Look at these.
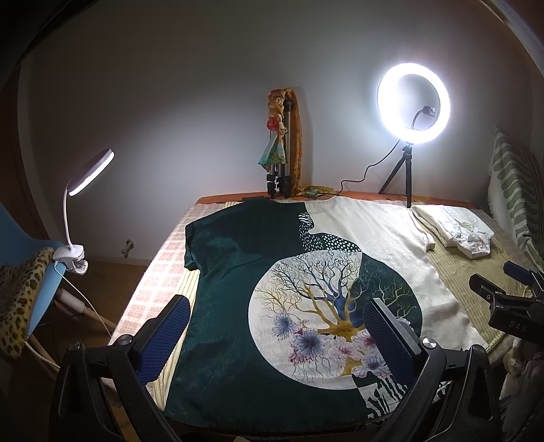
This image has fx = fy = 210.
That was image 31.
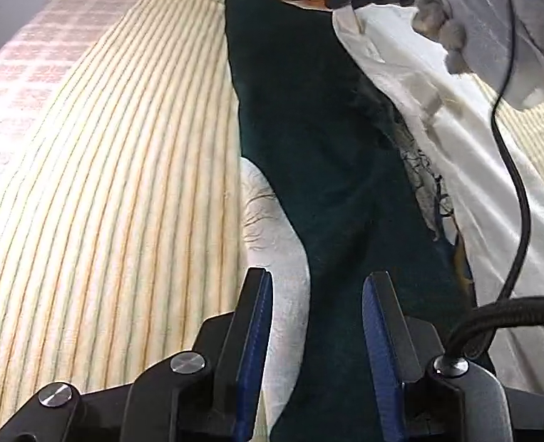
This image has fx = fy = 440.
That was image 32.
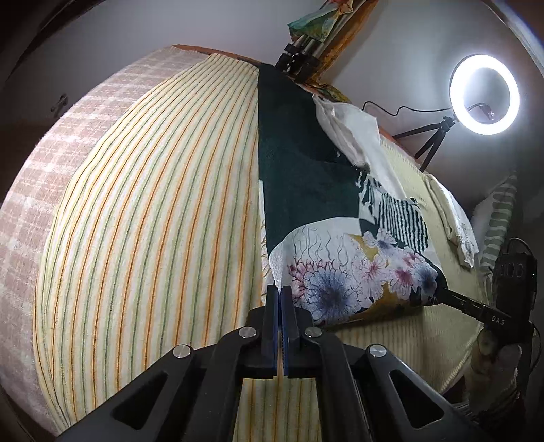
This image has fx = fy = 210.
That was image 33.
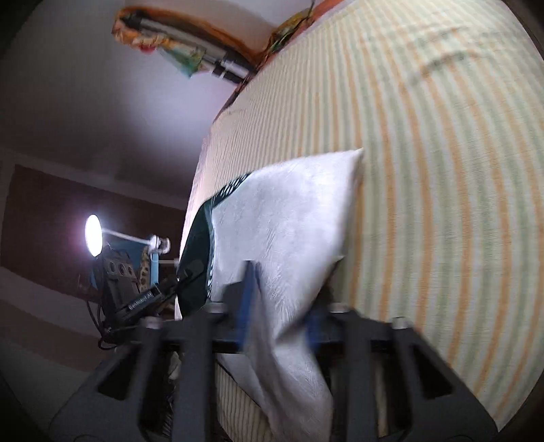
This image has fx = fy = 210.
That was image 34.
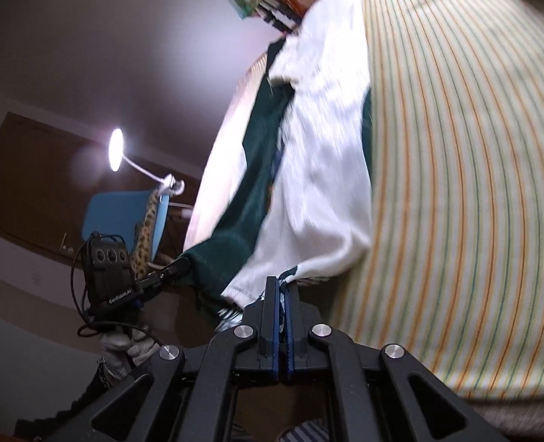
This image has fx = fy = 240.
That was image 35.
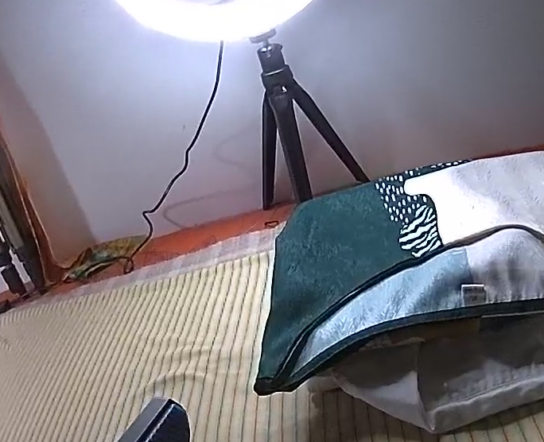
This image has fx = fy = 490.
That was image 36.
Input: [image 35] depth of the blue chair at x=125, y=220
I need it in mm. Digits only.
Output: 991
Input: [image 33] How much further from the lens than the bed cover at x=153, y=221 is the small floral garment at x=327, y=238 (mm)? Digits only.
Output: 35
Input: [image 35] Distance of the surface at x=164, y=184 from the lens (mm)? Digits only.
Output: 761
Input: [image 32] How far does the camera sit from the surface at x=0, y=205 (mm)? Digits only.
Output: 234
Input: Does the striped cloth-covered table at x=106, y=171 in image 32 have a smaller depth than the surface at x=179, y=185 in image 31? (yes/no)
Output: Yes.
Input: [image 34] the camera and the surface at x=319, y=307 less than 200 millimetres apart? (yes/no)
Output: Yes.
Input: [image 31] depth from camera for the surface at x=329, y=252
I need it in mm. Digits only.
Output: 404
